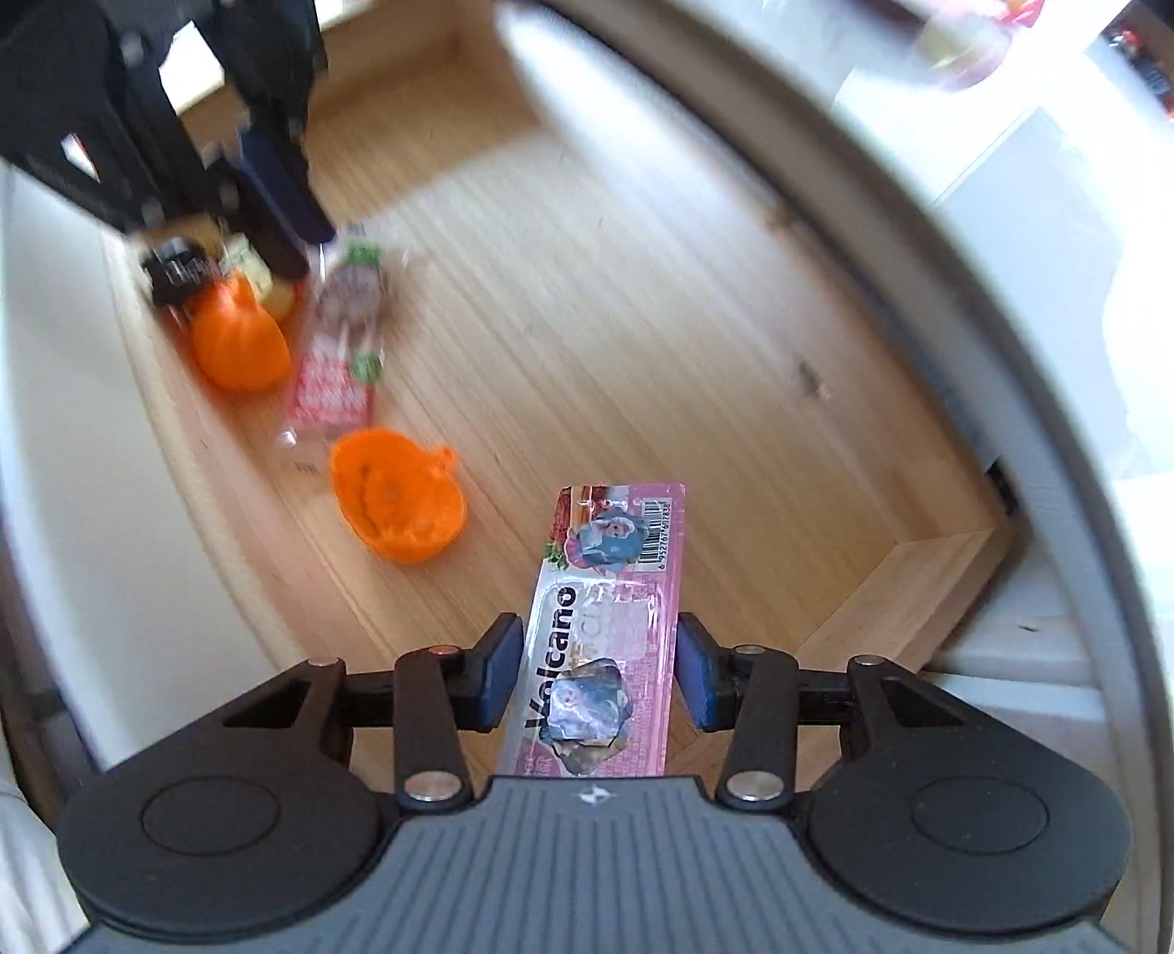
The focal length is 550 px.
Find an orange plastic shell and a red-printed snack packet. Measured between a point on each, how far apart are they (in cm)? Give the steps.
Orange plastic shell: at (397, 494), depth ≈ 23.6 cm
Red-printed snack packet: at (340, 359), depth ≈ 24.4 cm
Gap across the image ≈ 7.8 cm
Depth gap = 24.4 − 23.6 = 0.8 cm
Straight-line distance = √(gap across the image² + depth gap²) = √(7.8² + 0.8²) = 7.8 cm
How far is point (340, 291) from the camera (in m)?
0.250
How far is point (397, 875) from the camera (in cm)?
4.1
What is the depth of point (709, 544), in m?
0.265
